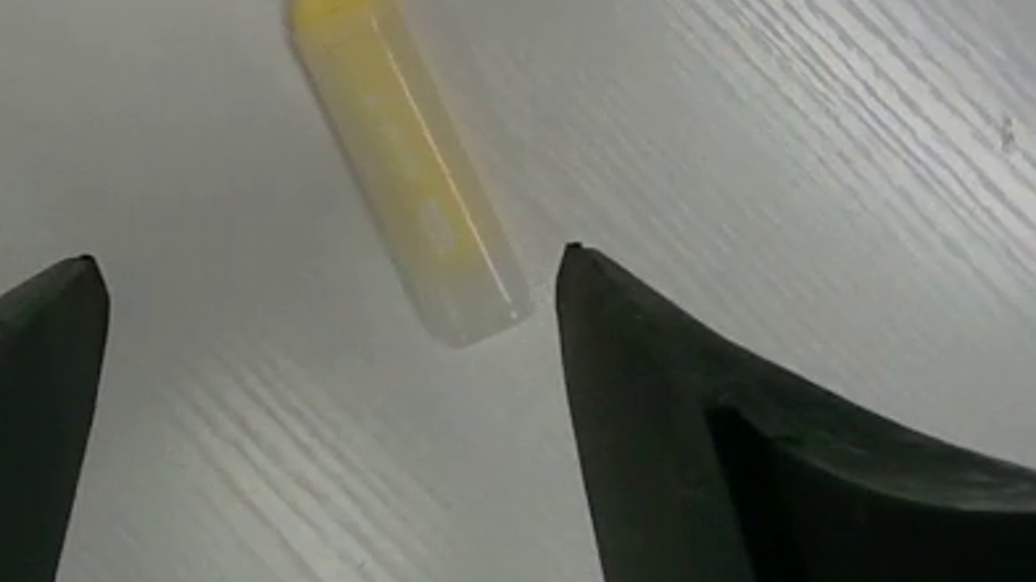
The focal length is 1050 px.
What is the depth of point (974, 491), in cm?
6.4
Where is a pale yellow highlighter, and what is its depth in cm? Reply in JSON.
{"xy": [441, 225], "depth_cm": 23.3}
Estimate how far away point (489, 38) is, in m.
0.230
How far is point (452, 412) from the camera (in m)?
0.236
